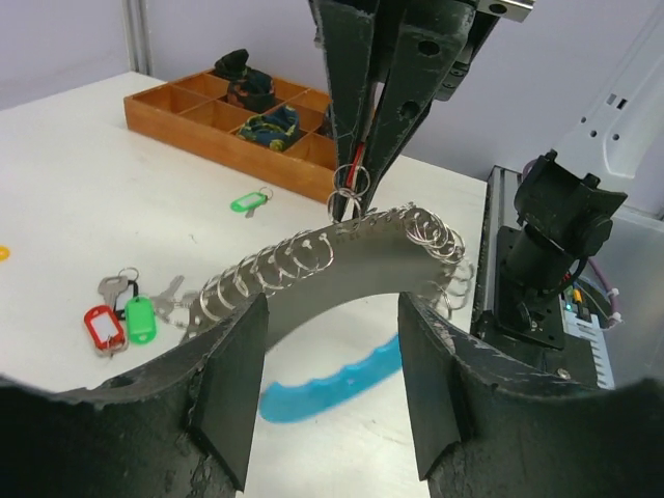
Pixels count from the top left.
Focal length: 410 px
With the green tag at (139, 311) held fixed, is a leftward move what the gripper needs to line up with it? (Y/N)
Y
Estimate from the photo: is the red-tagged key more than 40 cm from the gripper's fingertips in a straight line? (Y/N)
N
